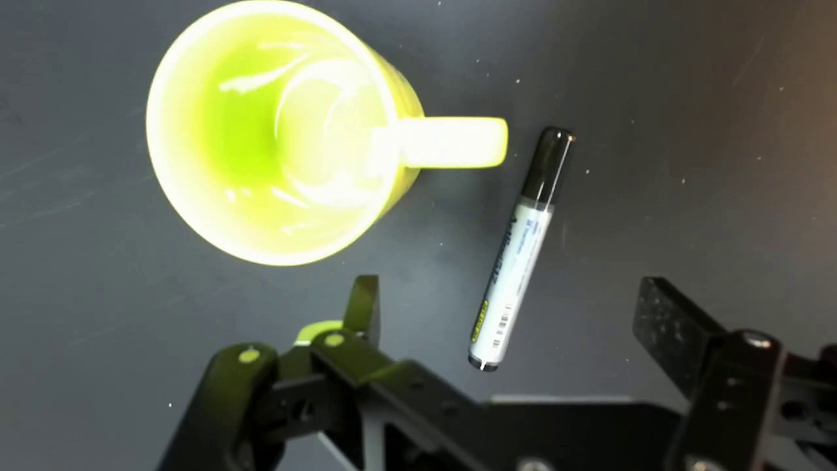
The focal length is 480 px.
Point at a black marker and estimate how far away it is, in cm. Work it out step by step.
Location: (520, 250)
Opposite edges: (479, 369), (562, 128)
Size in pixels = √((562 - 479)² + (369 - 128)²) = 255 px
True size ≈ 12.8 cm
Distance = focal length · true size / size in pixels = 480 · 12.8 / 255 = 24.1 cm
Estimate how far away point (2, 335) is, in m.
0.304
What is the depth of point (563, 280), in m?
0.255
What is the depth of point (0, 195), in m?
0.281
